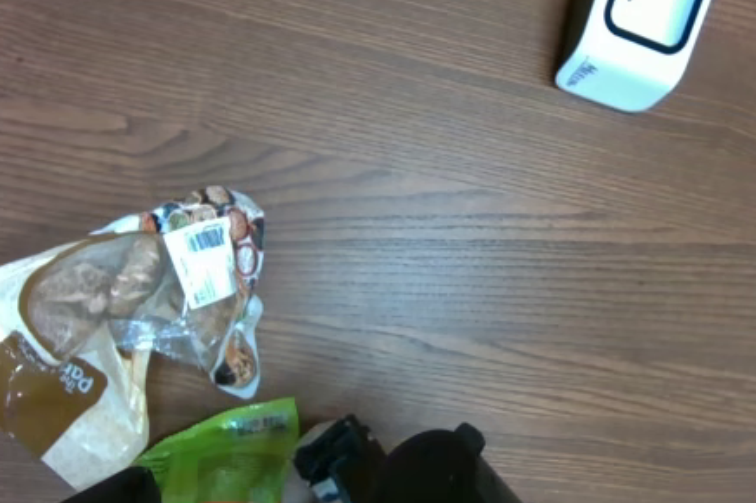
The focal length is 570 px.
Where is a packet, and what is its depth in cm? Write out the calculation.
Location: (33, 335)
Edges: (64, 245), (139, 450)
Span in the image = √((139 − 64)² + (450 − 245)²) = 218 px
Physical span ≈ 13.4 cm
Distance from the camera = focal length × physical span / span in the image = 570 × 13.4 / 218 = 35.0 cm
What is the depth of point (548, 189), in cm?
47.0
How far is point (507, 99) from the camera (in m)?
0.46
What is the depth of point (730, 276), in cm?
51.5
